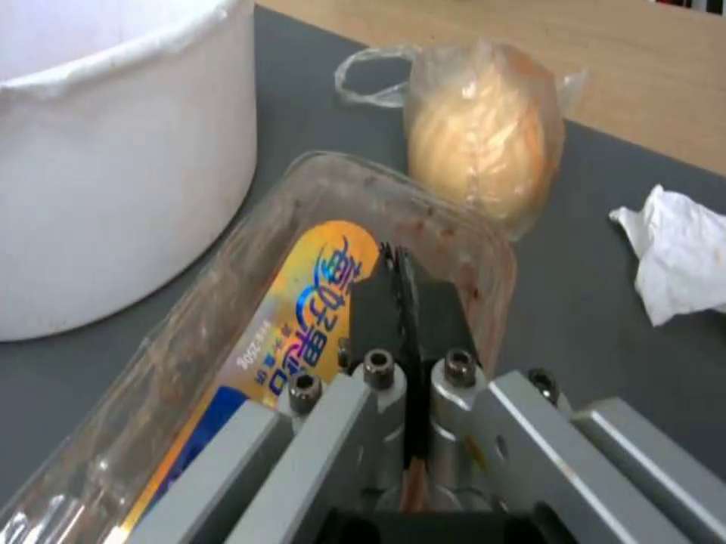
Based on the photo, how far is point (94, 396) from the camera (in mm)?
165

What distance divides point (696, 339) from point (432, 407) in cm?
16.3

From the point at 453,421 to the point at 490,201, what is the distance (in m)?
0.135

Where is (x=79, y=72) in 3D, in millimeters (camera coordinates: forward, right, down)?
(113, -88, -45)

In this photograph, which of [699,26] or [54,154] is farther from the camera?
[699,26]

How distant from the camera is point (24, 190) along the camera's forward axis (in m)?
0.127

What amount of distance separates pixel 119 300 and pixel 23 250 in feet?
0.133

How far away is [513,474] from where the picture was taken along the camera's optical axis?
0.074m

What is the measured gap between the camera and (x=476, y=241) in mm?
197

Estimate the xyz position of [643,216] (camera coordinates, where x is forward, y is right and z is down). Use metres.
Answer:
(0.196, 0.149, -0.021)

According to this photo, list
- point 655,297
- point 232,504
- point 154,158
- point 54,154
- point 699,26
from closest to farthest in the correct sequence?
1. point 232,504
2. point 54,154
3. point 154,158
4. point 655,297
5. point 699,26

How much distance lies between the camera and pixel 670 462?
6.5 centimetres

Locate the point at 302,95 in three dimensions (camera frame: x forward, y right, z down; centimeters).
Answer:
(30.2, -5.1, -10.7)

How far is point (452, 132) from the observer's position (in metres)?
0.197

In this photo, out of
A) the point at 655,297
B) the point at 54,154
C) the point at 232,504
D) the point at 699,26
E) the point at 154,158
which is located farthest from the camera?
the point at 699,26

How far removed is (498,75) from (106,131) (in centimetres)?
17.9

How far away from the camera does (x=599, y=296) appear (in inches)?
7.40

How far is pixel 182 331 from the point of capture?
0.566ft

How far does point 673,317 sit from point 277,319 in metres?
0.189

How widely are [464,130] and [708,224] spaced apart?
0.118m

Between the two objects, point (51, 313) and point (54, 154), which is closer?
point (54, 154)

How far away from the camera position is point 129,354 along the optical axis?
0.578ft
